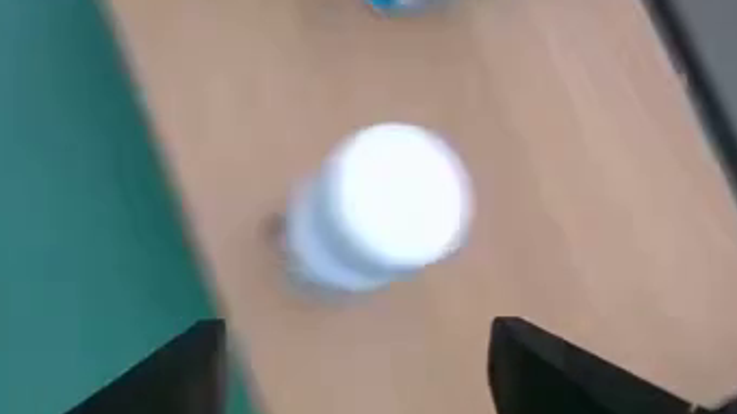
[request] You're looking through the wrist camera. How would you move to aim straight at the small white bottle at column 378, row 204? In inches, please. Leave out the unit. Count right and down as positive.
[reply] [+0.3, -0.2]
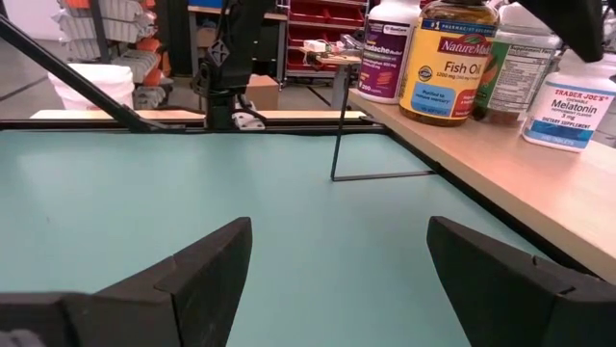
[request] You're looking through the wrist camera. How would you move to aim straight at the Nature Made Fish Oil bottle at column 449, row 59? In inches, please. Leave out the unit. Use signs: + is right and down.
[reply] [+4.7, -2.2]
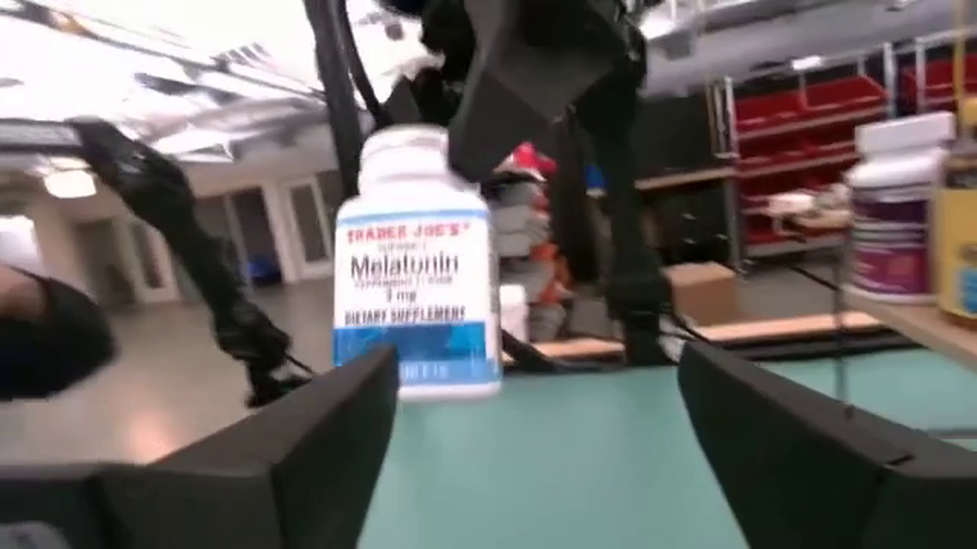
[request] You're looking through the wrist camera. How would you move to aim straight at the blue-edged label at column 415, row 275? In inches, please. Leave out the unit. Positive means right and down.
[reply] [-1.2, -0.3]
